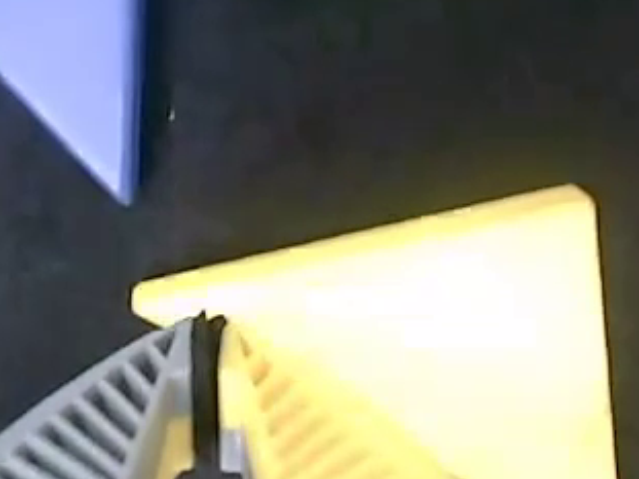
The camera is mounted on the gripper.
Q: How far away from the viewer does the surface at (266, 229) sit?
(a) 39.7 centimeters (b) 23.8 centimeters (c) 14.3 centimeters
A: c
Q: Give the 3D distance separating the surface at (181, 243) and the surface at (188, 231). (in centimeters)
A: 0.2 centimeters.
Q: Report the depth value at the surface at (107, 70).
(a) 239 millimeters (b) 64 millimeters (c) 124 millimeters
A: c
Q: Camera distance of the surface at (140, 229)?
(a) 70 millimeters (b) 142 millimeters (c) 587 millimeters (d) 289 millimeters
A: b
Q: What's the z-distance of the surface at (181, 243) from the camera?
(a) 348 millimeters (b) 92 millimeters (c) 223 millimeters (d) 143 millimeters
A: d
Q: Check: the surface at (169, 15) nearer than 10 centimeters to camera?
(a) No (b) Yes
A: a
